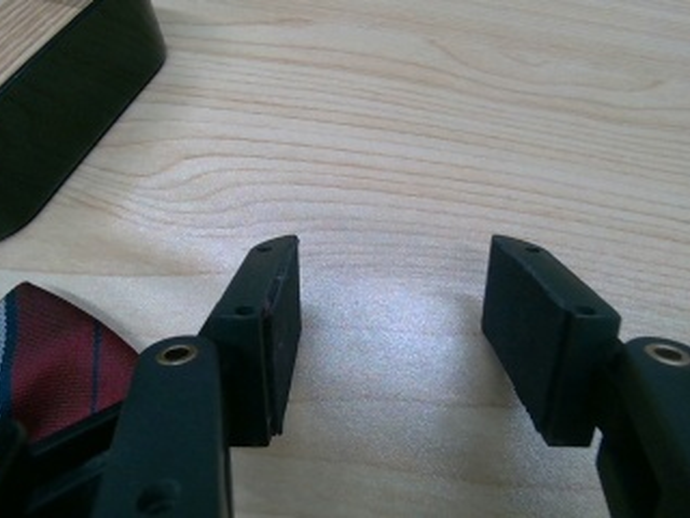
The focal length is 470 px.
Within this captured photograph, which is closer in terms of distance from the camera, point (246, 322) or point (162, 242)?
point (246, 322)

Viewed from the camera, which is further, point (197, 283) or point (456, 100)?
point (456, 100)

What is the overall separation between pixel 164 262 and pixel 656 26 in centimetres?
18.3

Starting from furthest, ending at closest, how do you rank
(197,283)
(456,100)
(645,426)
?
(456,100), (197,283), (645,426)

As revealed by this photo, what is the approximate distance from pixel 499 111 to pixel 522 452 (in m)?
0.10

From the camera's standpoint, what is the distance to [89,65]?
0.416 feet

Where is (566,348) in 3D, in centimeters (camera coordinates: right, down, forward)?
(3.2, 1.3, 6.7)

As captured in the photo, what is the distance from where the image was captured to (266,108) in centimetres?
14.6

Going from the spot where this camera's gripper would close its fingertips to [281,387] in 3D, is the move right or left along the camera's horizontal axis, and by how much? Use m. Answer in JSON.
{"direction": "left", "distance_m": 0.022}

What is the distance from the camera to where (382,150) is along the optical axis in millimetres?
137

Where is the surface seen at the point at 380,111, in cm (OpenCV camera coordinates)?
(1.1, -4.6, 14.5)

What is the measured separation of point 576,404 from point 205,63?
5.81 inches

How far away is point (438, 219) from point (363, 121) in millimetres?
41

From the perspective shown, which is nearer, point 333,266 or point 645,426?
point 645,426

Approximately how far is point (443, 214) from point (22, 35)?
144mm

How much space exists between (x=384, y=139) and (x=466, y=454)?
88 mm

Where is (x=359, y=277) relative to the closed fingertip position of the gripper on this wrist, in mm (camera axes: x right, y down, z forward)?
(-8, -2, 4)

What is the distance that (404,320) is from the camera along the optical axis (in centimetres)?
11.1

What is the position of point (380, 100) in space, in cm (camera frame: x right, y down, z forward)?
(1.1, -5.0, 14.7)

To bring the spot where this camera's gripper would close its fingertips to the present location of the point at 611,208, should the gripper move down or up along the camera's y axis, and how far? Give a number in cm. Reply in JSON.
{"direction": "up", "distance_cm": 2.0}

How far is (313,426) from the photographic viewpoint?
99 millimetres

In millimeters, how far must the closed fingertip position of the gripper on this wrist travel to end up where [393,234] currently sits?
17

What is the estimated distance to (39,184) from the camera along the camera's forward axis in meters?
0.12

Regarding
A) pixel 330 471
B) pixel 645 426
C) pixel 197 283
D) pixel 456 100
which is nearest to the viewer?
pixel 645 426

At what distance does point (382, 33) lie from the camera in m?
0.16

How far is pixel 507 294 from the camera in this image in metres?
0.09

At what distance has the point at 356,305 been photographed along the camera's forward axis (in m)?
0.11
